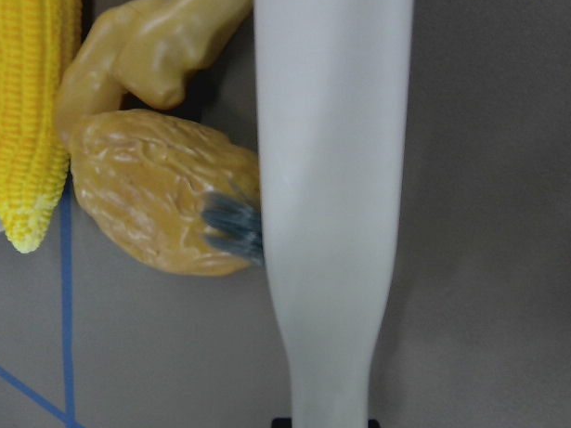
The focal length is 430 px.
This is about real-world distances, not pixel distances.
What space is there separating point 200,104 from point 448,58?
106mm

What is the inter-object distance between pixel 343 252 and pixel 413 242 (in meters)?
0.060

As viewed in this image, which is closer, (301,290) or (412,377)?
(301,290)

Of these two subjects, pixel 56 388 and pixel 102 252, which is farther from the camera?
pixel 56 388

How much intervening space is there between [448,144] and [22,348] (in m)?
0.337

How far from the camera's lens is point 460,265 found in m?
0.157

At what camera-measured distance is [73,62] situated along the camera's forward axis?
0.181 metres

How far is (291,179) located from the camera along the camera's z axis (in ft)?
0.367

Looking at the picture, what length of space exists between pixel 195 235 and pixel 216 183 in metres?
0.021

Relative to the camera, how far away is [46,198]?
0.770 feet

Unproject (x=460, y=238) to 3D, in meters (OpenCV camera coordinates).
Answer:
(0.063, 0.009, 0.154)

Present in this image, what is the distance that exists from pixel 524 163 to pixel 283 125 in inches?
3.31

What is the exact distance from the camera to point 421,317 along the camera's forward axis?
0.169 meters

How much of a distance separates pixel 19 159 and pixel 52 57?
56mm

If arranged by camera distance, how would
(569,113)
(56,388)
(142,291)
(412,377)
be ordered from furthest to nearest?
1. (56,388)
2. (142,291)
3. (412,377)
4. (569,113)

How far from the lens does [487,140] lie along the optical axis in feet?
0.468

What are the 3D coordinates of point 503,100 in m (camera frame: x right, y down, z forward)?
(0.071, -0.037, 0.138)

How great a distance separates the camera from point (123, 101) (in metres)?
0.181

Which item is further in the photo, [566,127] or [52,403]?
[52,403]

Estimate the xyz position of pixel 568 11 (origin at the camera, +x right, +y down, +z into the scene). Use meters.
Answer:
(0.083, -0.060, 0.125)

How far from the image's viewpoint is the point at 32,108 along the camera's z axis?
20.6 cm

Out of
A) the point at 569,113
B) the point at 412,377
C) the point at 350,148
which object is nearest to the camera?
the point at 350,148

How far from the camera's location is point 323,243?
0.370ft
